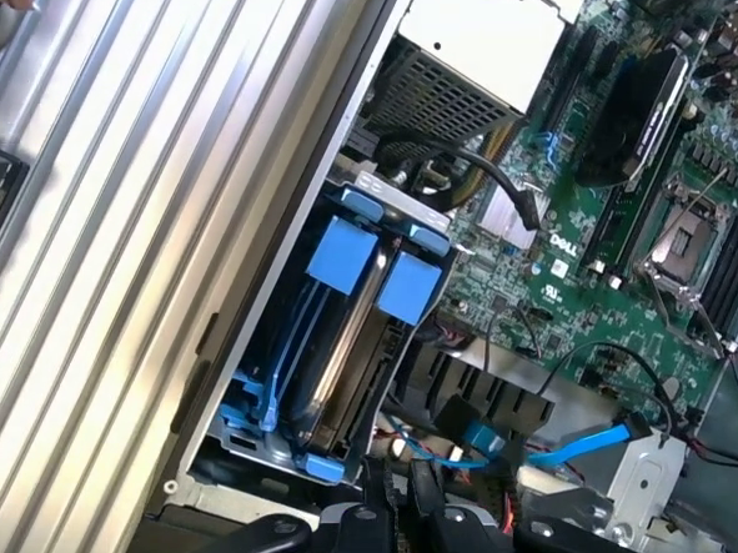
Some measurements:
In camera coordinates, the spot at pixel x=232, y=428 has a depth of 215 millimeters.
In terms of distance to the camera, between the spot at pixel x=94, y=496 and the spot at pixel x=505, y=88 the larger belongs to the spot at pixel x=94, y=496.
Seen from the camera, the spot at pixel x=65, y=109 lies at a depth of 310 millimeters.
Comparing the spot at pixel x=321, y=212 with the spot at pixel x=522, y=297, the object at greater depth is the spot at pixel x=522, y=297.
The scene depth at the spot at pixel x=94, y=227 is 319 millimeters.
